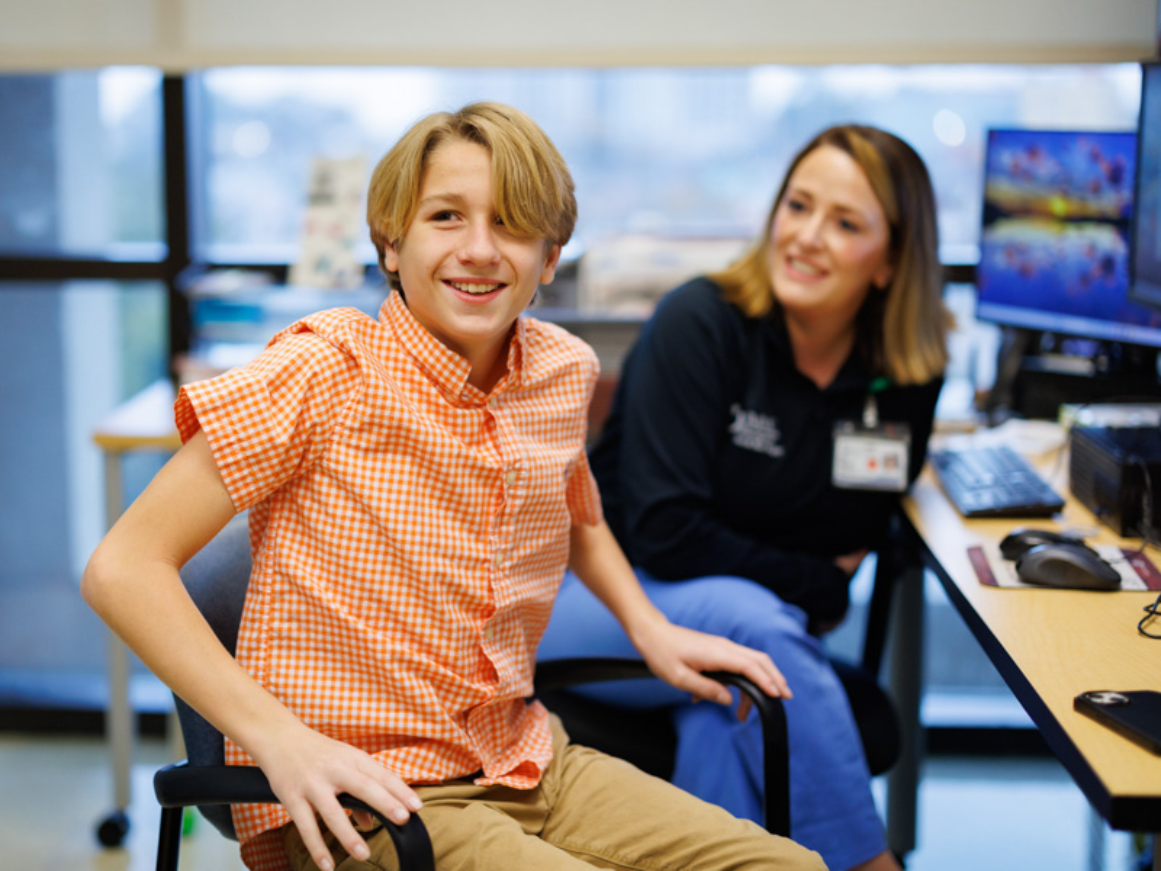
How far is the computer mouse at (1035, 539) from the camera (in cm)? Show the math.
Edges: (1002, 555), (1082, 538)
Real size ≈ 11.1 cm
Size in pixels = √((1082 - 1002)² + (555 - 538)²) = 82 px
Focal length ≈ 1220 px
Depth = focal length · real size / size in pixels = 1220 · 11.1 / 82 = 165.1 cm
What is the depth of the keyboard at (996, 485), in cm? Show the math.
Edges: (930, 453), (1061, 509)
Real size ≈ 22.7 cm
Size in pixels = √((1061 - 930)² + (509 - 453)²) = 142 px
Depth = focal length · real size / size in pixels = 1220 · 22.7 / 142 = 195.0 cm
